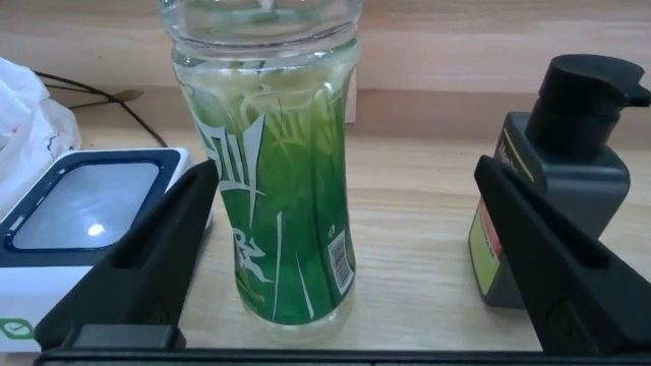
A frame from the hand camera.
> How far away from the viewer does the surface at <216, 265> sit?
about 23.7 centimeters
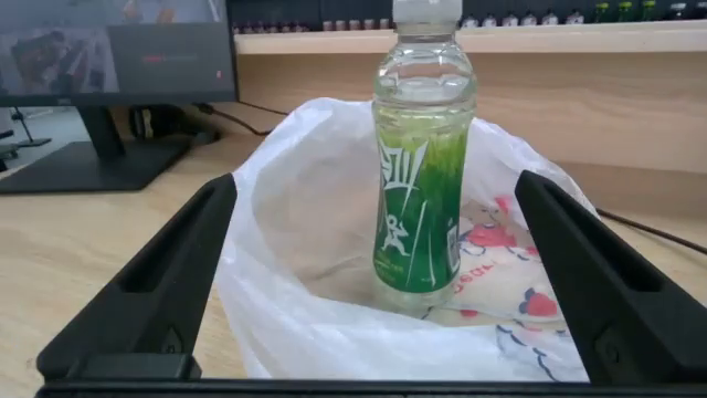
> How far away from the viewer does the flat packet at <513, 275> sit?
about 31.0 centimeters
